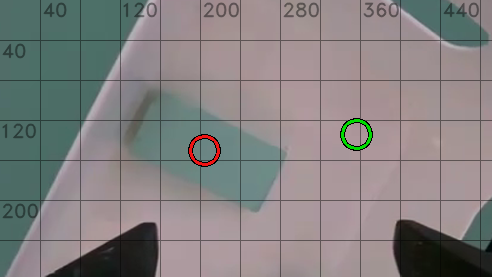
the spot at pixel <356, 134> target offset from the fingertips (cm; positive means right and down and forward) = (5, -1, 9)
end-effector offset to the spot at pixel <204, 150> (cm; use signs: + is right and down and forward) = (-3, -1, 6)
